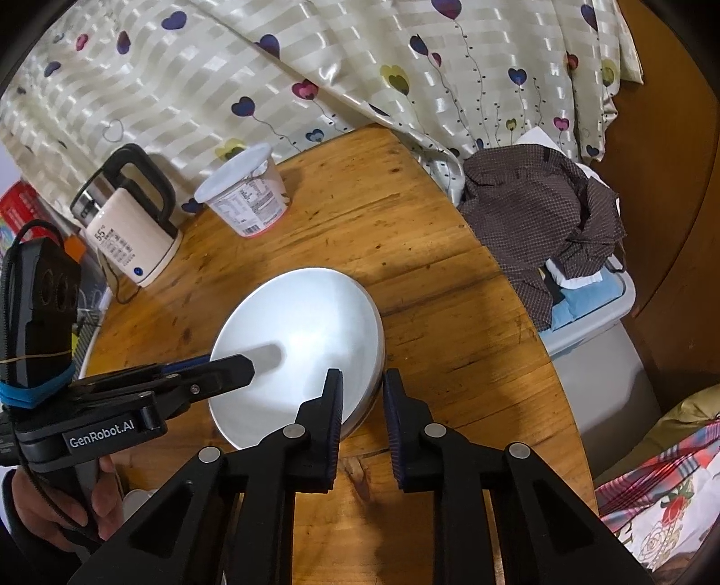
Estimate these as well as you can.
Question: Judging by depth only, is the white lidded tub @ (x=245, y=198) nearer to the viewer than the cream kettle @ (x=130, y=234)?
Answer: yes

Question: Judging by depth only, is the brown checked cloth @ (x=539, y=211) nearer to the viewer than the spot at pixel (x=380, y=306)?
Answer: no

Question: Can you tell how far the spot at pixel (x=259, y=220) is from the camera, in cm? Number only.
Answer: 31.7

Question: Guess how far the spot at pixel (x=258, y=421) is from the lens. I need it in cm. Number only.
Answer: 14.5

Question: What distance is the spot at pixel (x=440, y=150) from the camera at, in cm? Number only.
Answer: 43.9

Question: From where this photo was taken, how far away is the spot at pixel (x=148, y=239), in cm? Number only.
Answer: 38.1

